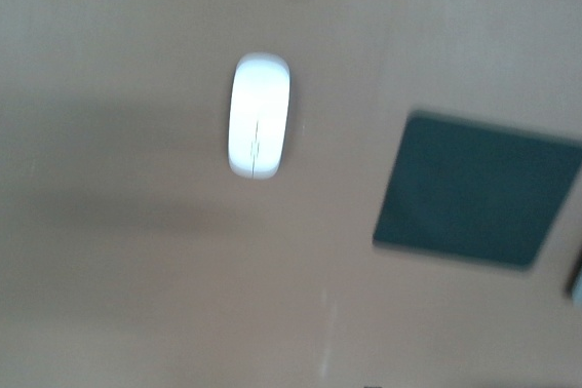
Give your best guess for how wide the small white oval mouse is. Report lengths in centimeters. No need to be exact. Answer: 6
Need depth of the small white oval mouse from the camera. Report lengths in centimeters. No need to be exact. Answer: 39
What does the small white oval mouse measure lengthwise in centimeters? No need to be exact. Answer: 13
